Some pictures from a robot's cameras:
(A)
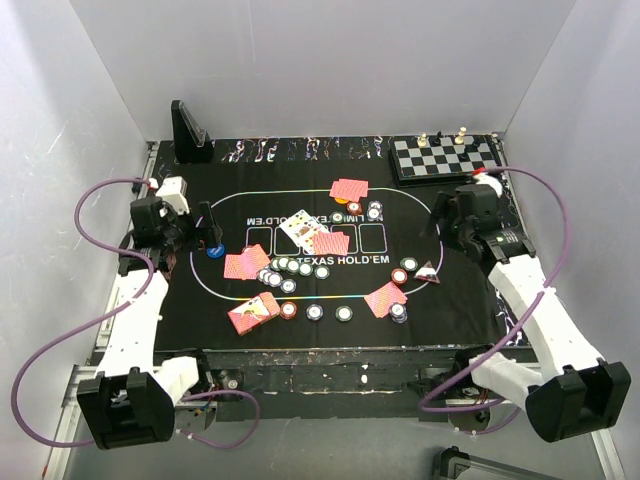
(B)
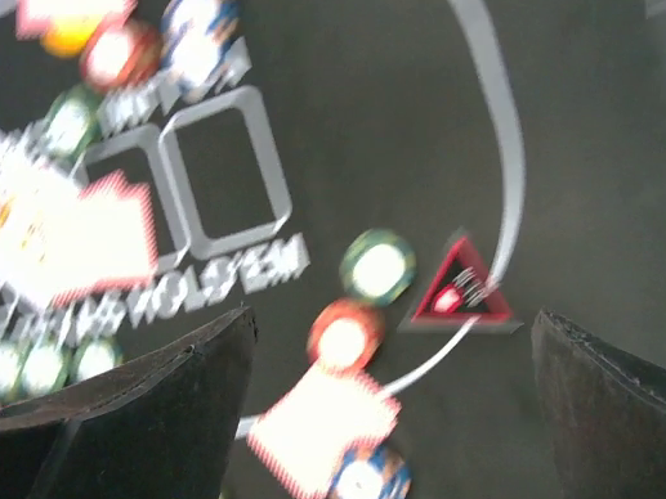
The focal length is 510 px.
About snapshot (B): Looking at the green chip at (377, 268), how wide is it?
about 51 millimeters
